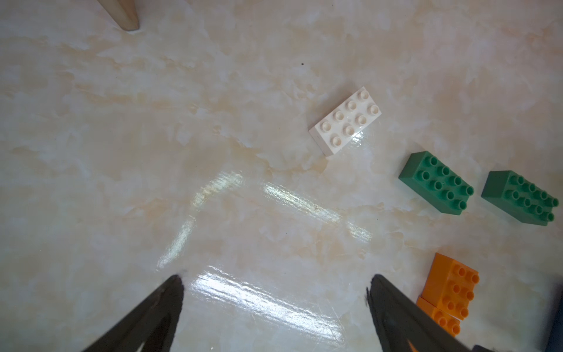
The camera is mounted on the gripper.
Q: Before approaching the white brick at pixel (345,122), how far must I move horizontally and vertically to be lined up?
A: Right 6.3cm, then up 4.3cm.
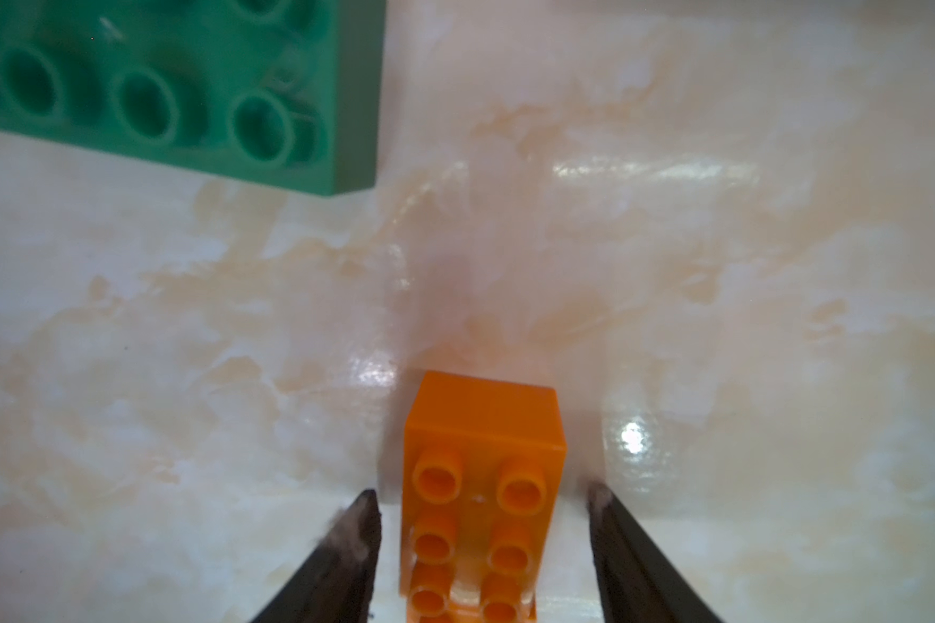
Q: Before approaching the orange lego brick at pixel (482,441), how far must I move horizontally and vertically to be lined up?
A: Right 0.0cm, then up 3.8cm.
